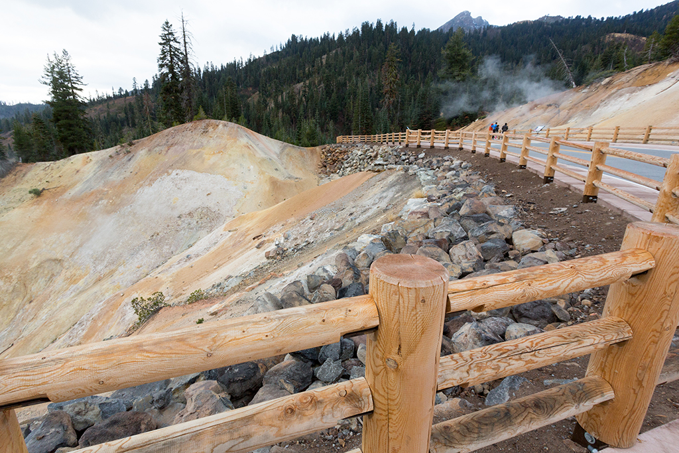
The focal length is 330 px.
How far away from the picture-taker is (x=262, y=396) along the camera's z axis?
332cm

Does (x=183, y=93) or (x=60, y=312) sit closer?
(x=60, y=312)

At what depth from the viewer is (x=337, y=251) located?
29.5 feet

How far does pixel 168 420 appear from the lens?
348 centimetres

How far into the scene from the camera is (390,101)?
68938 millimetres

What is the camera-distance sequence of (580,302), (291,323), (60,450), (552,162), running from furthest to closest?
(552,162) > (580,302) > (60,450) > (291,323)

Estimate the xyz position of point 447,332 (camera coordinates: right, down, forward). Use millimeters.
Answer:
(1267, 1240, 3863)

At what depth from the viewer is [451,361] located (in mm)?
1718

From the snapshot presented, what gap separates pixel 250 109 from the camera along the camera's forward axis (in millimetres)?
79438

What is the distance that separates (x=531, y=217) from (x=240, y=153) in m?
25.7

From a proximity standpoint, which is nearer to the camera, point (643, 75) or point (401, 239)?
point (401, 239)

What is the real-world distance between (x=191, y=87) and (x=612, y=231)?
44.4 meters

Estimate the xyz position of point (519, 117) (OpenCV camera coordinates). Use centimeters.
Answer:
(2760, -1677, 5066)

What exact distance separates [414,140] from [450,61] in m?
50.4

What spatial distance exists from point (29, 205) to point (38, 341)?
57.2 ft

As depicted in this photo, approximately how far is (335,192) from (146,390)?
1495 cm

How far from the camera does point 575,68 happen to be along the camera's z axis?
73.1 metres

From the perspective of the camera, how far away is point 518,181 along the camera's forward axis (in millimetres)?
10188

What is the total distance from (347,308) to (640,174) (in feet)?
39.2

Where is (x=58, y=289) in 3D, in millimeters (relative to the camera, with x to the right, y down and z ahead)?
(-16343, 3657, 19188)

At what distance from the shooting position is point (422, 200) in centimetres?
976

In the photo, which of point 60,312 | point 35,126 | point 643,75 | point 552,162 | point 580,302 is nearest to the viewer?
point 580,302
